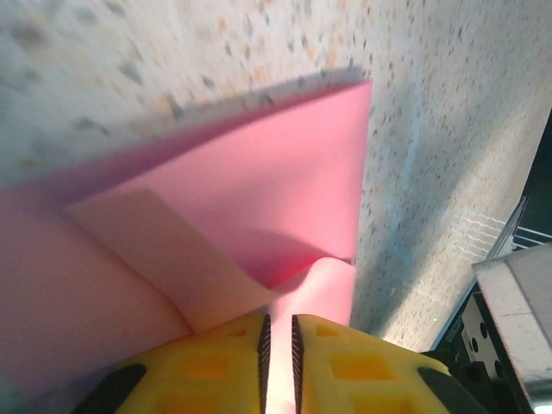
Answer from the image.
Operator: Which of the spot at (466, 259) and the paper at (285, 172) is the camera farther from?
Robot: spot at (466, 259)
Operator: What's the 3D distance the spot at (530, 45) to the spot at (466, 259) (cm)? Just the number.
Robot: 18.5
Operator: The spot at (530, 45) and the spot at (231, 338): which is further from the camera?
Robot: spot at (530, 45)
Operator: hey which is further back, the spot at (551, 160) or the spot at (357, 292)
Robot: spot at (551, 160)
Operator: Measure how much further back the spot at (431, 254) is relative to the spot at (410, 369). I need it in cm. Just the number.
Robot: 15.5
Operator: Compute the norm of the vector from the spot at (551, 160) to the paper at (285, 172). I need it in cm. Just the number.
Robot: 61.1
